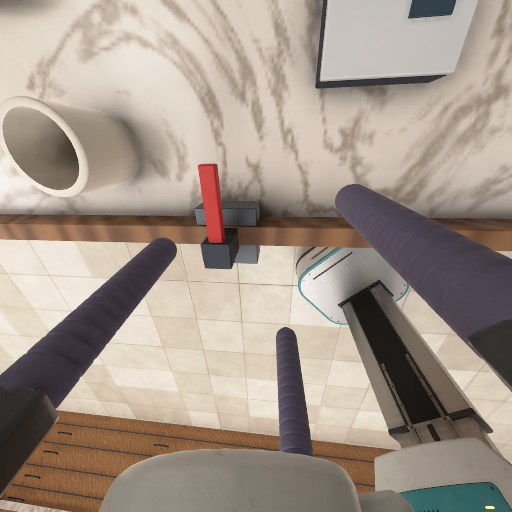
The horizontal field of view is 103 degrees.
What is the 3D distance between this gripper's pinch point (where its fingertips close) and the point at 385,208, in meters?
0.084

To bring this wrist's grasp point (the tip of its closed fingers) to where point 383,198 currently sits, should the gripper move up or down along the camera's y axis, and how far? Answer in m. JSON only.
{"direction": "up", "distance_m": 0.029}

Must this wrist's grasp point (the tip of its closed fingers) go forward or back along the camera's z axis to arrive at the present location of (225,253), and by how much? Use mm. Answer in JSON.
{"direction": "forward", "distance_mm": 106}

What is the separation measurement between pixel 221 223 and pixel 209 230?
0.017 metres

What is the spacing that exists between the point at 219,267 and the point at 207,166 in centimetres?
11.8

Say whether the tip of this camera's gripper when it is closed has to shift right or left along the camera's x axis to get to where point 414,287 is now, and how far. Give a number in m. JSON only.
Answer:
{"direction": "right", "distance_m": 0.034}

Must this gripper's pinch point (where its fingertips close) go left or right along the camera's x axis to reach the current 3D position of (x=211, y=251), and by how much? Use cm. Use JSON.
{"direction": "left", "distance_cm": 6.0}

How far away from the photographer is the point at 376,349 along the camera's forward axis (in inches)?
33.92

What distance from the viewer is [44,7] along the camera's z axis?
0.775ft

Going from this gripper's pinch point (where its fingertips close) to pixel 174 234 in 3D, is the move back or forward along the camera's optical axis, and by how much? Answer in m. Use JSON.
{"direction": "forward", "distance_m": 0.164}

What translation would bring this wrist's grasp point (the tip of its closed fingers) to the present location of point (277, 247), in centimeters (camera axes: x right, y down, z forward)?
(13.7, -6.4, 120.1)

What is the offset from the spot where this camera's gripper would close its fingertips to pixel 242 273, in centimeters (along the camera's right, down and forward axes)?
(-10.4, 12.1, 132.9)

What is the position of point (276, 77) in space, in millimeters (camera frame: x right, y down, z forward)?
(25, -217, 245)

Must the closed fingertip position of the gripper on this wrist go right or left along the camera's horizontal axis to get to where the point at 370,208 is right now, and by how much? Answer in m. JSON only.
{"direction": "right", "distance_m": 0.037}

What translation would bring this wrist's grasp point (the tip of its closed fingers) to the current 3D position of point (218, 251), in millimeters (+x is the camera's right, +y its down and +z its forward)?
(-52, -13, 106)

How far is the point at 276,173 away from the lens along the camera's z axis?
0.972 feet

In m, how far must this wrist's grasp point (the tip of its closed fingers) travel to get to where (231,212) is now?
0.164

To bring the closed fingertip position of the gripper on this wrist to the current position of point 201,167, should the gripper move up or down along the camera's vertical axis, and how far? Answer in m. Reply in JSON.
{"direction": "up", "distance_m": 0.098}

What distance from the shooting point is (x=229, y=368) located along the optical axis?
2037 mm

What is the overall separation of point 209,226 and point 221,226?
1.4 cm
